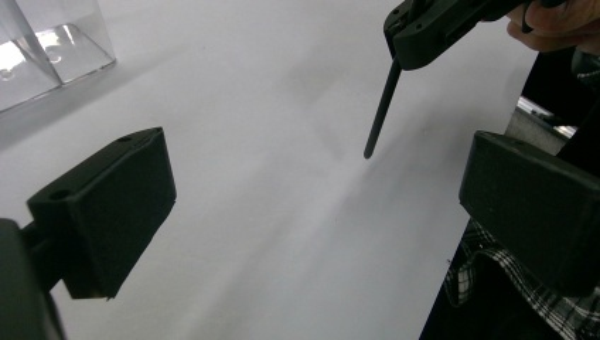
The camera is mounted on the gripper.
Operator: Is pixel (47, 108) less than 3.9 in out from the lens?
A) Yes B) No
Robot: B)
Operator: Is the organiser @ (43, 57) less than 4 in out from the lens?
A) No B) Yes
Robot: A)
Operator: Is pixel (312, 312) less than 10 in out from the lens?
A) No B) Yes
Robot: B)
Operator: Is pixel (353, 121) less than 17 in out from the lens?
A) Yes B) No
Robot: A)
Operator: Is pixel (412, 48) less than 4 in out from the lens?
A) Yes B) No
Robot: B)
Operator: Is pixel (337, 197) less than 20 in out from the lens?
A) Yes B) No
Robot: A)
